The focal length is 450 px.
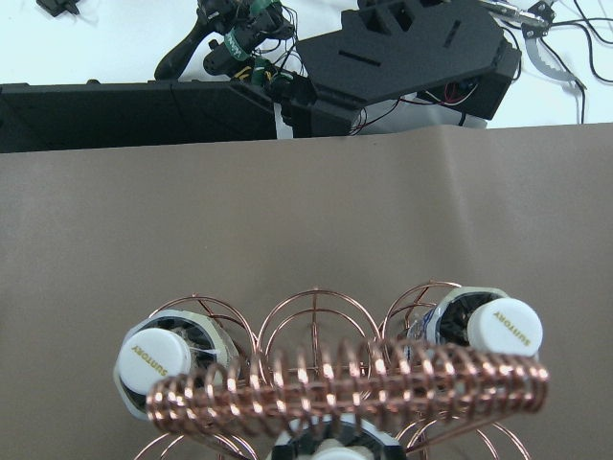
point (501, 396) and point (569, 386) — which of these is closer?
point (501, 396)

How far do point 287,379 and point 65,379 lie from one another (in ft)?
1.24

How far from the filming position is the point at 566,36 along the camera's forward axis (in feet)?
2.30

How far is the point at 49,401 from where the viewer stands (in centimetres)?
39.8

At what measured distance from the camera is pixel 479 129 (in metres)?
0.51

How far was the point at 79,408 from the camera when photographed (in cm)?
39.5

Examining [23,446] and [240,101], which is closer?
[23,446]

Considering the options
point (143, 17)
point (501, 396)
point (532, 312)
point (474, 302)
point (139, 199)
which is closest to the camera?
point (501, 396)

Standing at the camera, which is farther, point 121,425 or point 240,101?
point 240,101

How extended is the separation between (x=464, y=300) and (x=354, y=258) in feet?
0.67

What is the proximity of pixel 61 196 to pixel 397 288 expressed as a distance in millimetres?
368

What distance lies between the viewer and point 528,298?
1.425 ft

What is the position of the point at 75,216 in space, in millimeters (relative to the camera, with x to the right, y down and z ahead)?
(-245, -17, 470)

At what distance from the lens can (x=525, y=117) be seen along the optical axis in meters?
0.64

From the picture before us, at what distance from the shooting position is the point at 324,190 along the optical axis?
482 mm

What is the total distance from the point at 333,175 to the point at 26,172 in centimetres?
34.0

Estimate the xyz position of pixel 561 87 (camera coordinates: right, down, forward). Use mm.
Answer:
(380, -216, 662)

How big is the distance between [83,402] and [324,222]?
0.28 metres

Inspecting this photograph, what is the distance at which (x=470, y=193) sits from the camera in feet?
1.57

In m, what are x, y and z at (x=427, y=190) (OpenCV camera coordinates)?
(0.130, -0.046, 0.481)

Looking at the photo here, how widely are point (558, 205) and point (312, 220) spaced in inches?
10.35

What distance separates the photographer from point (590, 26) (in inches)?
28.00

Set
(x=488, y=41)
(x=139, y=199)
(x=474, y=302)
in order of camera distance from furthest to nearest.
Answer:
(x=488, y=41)
(x=139, y=199)
(x=474, y=302)
